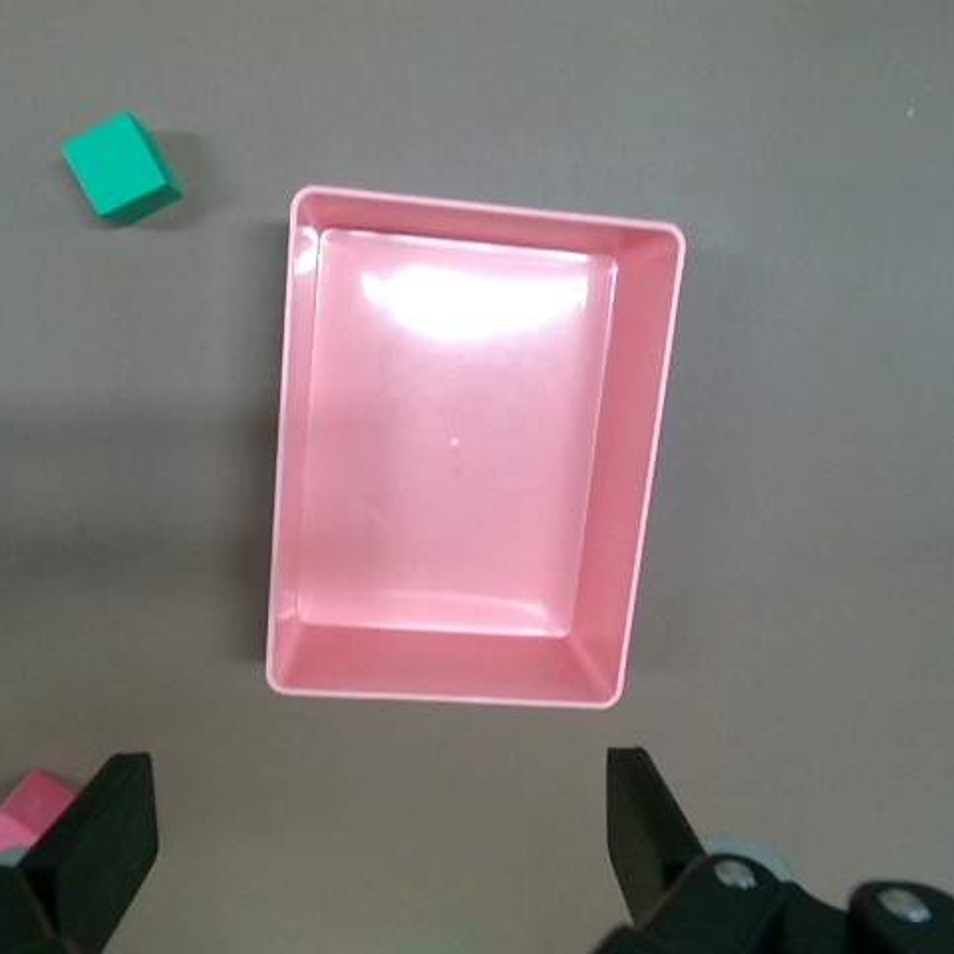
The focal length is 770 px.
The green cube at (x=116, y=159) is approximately 5.4 cm in width.
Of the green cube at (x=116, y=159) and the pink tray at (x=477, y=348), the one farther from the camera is the pink tray.
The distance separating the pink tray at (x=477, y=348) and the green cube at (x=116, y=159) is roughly 26.9 cm.
